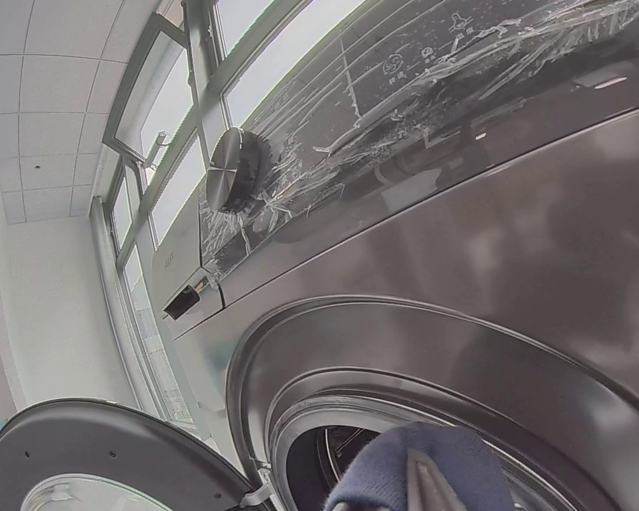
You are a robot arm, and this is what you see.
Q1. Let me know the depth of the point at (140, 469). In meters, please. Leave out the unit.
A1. 0.272

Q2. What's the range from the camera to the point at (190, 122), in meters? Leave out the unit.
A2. 1.873

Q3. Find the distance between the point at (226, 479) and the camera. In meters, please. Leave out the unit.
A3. 0.292

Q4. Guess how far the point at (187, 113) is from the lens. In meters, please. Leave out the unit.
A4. 1.879

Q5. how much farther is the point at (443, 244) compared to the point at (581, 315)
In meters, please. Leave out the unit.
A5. 0.037

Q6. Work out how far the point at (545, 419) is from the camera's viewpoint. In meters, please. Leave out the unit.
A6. 0.098

